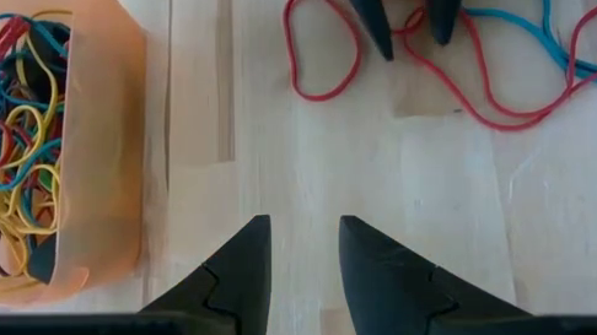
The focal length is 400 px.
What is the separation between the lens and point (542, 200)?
0.599 feet

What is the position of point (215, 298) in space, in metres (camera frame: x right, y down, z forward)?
(-0.013, 0.020, 0.061)

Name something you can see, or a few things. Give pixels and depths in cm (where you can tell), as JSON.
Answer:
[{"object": "bin", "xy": [118, 86], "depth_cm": 22.3}, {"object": "red rubber band", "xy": [316, 81]}]

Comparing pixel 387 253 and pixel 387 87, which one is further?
pixel 387 87

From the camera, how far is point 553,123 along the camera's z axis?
0.187m

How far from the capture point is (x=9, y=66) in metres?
0.222

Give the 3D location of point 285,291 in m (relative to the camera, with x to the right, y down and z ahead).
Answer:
(-0.007, 0.064, 0.205)

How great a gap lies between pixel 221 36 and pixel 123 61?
0.061 m

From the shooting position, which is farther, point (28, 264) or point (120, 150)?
point (120, 150)

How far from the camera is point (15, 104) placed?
0.217m

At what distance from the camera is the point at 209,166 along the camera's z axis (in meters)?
0.229

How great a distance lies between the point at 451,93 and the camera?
20.1cm

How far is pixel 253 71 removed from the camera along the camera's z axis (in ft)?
0.762

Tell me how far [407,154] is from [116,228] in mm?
157

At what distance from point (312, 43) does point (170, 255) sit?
146mm

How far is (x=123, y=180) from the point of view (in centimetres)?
22.1

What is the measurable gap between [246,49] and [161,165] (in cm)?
8.7

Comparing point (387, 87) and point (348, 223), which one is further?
point (387, 87)
